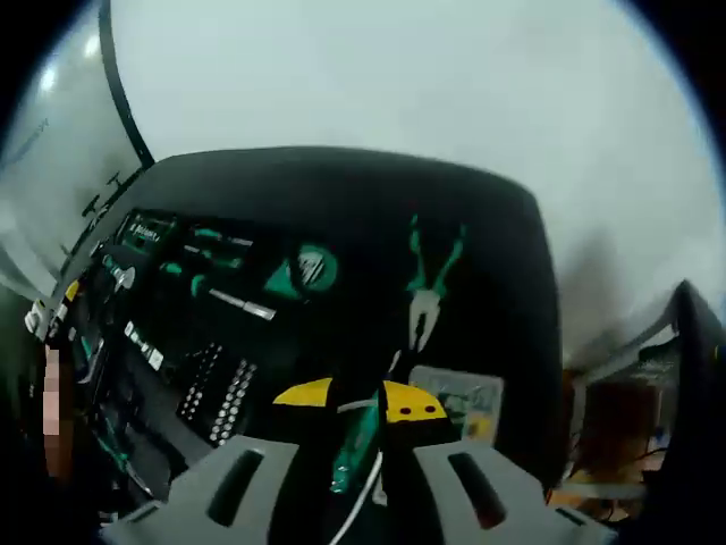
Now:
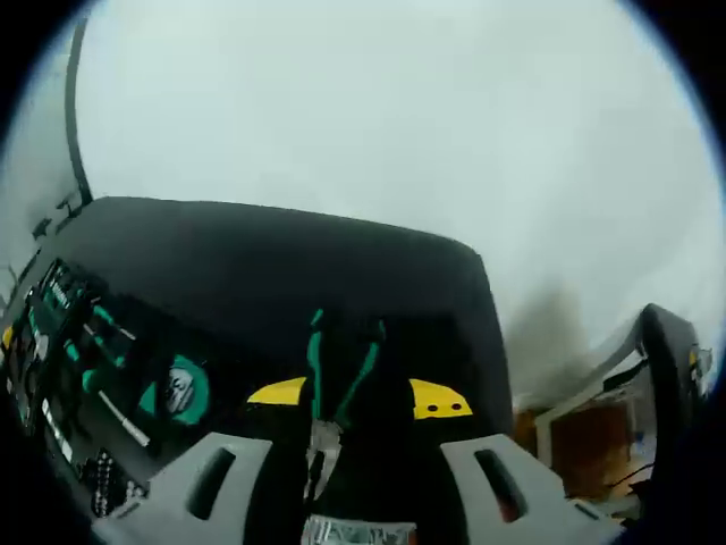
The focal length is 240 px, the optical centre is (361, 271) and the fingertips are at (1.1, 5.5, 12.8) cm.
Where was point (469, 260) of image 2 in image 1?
[525, 202]
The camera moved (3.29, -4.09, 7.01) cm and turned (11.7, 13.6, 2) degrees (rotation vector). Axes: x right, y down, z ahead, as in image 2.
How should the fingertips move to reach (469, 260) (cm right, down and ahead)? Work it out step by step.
Match in image 1: (525, 202)
Lens distortion: too large to triangulate
Depth ~ 29.3 cm
Right of the camera ~ 14.2 cm
Down from the camera ~ -1.4 cm
Offset = (right, down, depth) - fingertips = (14.2, -1.4, 29.3) - (1.1, 5.5, 12.8) = (13.1, -6.9, 16.5) cm
Between the fingers? no
